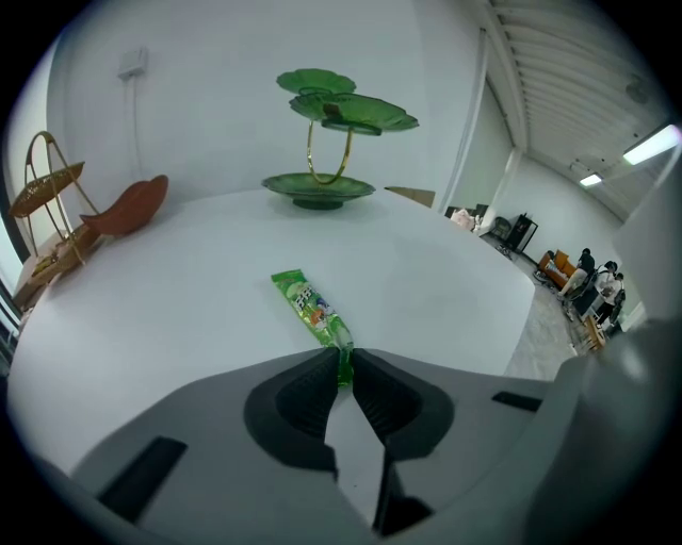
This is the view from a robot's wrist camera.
Q: What's the depth to the green snack packet near x=312, y=308?
A: I'd say 13.0 cm.
Q: Which is the more distant of the spot at pixel x=461, y=165 and the spot at pixel x=467, y=216?
A: I'd go with the spot at pixel x=467, y=216.
Q: whether the spot at pixel x=439, y=320 is farther from the viewer than the spot at pixel x=309, y=260
A: no
Q: Given 100 cm, is the spot at pixel x=314, y=150 nearer the camera than that?
A: yes
